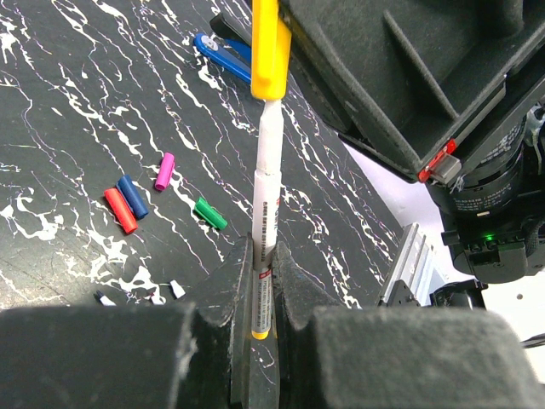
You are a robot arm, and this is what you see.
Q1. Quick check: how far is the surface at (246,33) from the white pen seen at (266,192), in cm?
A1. 44.2 cm.

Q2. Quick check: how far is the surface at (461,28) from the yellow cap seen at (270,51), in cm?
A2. 7.6 cm.

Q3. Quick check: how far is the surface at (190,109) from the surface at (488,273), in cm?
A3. 35.8 cm.

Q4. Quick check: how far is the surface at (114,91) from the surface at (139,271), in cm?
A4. 19.8 cm.

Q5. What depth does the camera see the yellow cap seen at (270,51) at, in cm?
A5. 9.2 cm.

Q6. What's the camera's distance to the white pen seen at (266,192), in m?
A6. 0.124 m.

